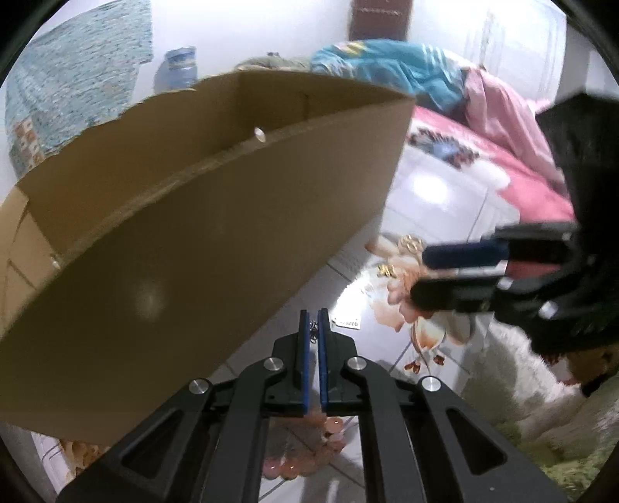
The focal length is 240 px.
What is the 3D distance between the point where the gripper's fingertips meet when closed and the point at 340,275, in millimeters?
51

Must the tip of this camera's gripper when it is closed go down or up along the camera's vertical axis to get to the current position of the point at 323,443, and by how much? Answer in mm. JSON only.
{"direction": "down", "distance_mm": 61}

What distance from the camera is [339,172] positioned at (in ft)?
0.37

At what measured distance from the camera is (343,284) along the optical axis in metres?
0.17

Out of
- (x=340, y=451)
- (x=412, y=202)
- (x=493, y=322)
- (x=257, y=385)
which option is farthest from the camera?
(x=412, y=202)

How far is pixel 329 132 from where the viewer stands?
84mm

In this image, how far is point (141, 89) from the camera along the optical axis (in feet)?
3.69

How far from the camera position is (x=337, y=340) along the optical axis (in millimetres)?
97

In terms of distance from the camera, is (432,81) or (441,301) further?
(432,81)

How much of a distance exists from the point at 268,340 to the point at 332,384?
0.07 meters

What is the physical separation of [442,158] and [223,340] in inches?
14.14

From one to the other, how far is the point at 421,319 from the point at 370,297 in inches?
1.61

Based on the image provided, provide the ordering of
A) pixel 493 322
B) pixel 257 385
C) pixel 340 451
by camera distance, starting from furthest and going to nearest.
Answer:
pixel 493 322 → pixel 340 451 → pixel 257 385

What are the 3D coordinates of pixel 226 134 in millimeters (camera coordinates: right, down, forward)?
(-105, -158, 258)

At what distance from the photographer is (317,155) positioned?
89mm

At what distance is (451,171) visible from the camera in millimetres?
261

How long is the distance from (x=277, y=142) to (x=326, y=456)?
144 millimetres

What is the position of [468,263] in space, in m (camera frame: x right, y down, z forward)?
(0.097, 0.002, 0.123)

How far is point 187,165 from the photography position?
0.24 m

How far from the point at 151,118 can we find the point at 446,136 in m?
0.42

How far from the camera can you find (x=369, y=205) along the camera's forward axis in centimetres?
18.3

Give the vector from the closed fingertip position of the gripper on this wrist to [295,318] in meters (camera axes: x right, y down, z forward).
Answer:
(-0.008, 0.002, 0.016)

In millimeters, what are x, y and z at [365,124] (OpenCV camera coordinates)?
(28, -68, 103)

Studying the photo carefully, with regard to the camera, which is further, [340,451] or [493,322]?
[493,322]

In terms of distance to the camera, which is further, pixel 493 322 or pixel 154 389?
pixel 493 322

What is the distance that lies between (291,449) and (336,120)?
15.4cm

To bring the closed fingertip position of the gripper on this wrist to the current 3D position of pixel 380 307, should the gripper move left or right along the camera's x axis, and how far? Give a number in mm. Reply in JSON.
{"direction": "right", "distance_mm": 48}
